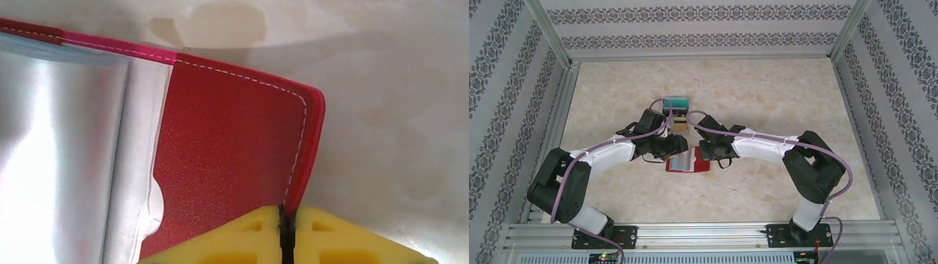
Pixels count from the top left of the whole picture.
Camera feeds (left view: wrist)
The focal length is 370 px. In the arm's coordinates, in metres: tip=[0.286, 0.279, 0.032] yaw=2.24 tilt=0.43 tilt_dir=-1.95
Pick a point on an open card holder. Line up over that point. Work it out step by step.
Open card holder: at (232, 149)
Spot straight below the gripper: (300, 204)
Offset right in the picture: about -0.021 m
Offset up in the picture: about 0.014 m
Picture right, in the arm's axes = (cos(yaw), sin(yaw)) = (cos(2.24), sin(2.24)) = (-0.620, 0.784)
Picture up, in the arm's axes = (-sin(yaw), cos(yaw)) = (-0.784, -0.620)
Move = offset right * picture right + offset up * picture up = -0.021 * (-0.620, 0.784) + 0.014 * (-0.784, -0.620) = (0.002, -0.025) m
Target = tip + move = (0.286, 0.279) + (0.002, -0.025) = (0.288, 0.254) m
Length of the move = sqrt(0.002^2 + (-0.025)^2) = 0.025 m
Lined up already (within 0.02 m)? 0.025 >= 0.02, so no
